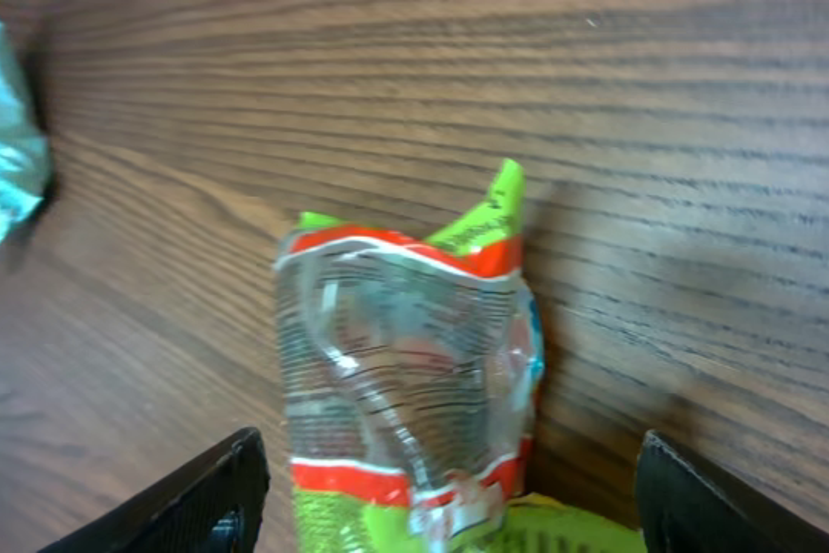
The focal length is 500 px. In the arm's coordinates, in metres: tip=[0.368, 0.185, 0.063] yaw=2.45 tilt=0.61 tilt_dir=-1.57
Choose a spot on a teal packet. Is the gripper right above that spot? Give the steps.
Teal packet: pixel (3, 143)
Where the gripper would land: (543, 387)
Offset right in the image ≈ -0.298 m
Offset up in the image ≈ 0.111 m
Image right, in the arm's axes = (cos(yaw), sin(yaw)) = (cos(2.45), sin(2.45)) = (-0.770, 0.638)
Image up, in the arm's axes = (-sin(yaw), cos(yaw)) = (-0.638, -0.770)
Move = offset right * image right + offset up * image up = -0.298 * (-0.770, 0.638) + 0.111 * (-0.638, -0.770) = (0.159, -0.276) m
Target = tip + move = (0.368, 0.185) + (0.159, -0.276) = (0.527, -0.091) m
Distance to move = sqrt(0.159^2 + (-0.276)^2) = 0.319 m
Lined up (within 0.02 m)? 0.319 >= 0.02, so no
